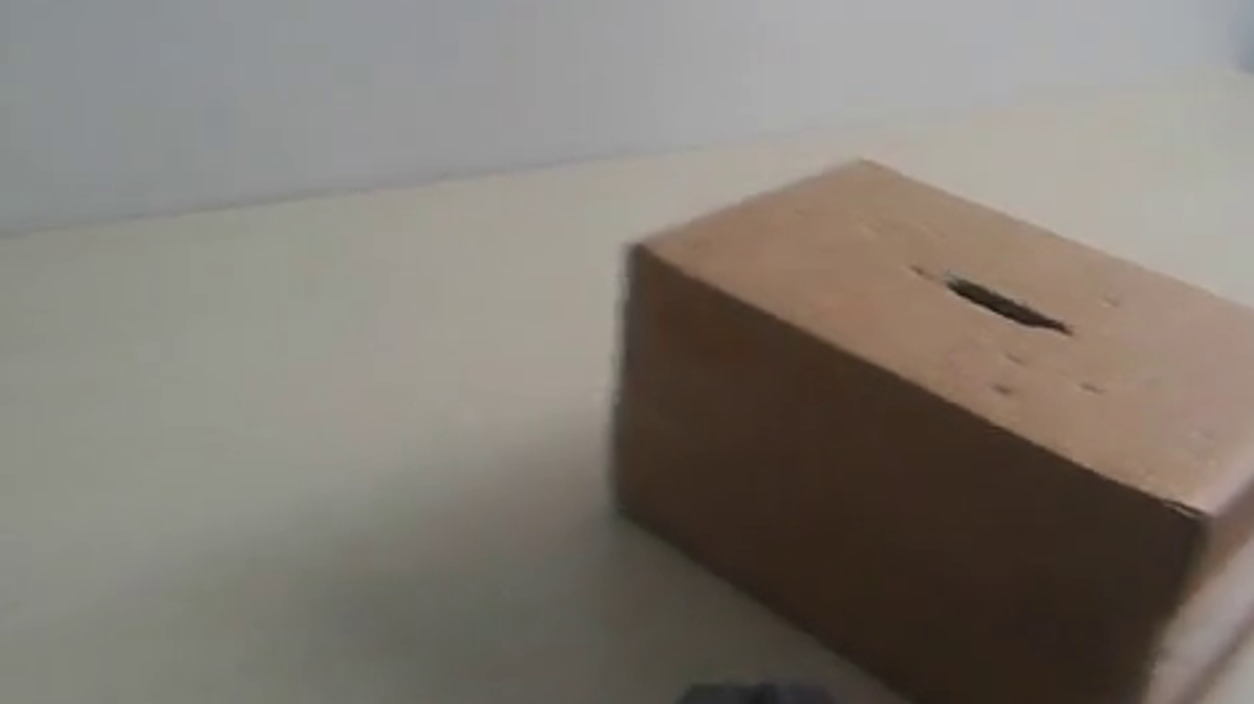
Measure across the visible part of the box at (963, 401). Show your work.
Actual span ≈ 16.6 cm
Edge pixels: (861, 664), (1033, 226)
Span in pixels = √((1033 - 861)² + (664 - 226)²) = 471 px
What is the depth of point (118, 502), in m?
0.45
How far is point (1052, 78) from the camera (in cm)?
94.5
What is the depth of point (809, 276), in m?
0.41
